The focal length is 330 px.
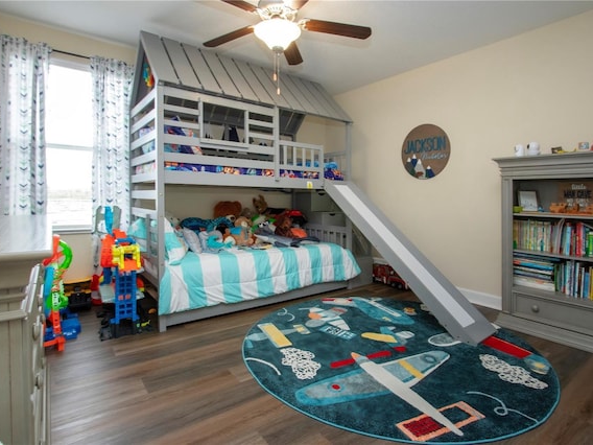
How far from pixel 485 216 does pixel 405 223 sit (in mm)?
974

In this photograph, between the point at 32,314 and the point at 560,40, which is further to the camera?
the point at 560,40

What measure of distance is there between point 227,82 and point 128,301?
7.17 ft

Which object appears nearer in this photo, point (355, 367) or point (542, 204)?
point (355, 367)

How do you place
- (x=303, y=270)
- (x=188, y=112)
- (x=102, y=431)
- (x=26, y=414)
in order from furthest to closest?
1. (x=303, y=270)
2. (x=188, y=112)
3. (x=102, y=431)
4. (x=26, y=414)

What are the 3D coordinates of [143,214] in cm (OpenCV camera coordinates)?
(-146, -7, 323)

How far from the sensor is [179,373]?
210 cm

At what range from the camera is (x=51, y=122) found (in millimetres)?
3336

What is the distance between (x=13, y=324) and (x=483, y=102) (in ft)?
13.0

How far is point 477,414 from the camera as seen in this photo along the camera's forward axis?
1679 mm

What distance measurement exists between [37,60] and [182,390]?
321 centimetres

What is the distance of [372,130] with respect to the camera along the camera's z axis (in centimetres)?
454

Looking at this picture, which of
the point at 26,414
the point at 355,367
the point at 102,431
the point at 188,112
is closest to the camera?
the point at 26,414

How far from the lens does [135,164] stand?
11.3 feet

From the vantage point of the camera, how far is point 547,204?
116 inches

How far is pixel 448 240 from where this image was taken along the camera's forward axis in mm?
3773

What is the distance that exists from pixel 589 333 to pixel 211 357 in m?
2.75

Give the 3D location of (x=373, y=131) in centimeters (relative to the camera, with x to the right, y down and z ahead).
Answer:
(104, -124, 453)

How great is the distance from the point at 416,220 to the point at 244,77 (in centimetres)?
257

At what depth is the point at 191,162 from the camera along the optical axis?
291 centimetres

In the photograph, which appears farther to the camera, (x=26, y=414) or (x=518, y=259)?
(x=518, y=259)

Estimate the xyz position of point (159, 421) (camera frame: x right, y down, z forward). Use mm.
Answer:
(-674, 978, 1655)

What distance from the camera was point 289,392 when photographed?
1.88 metres
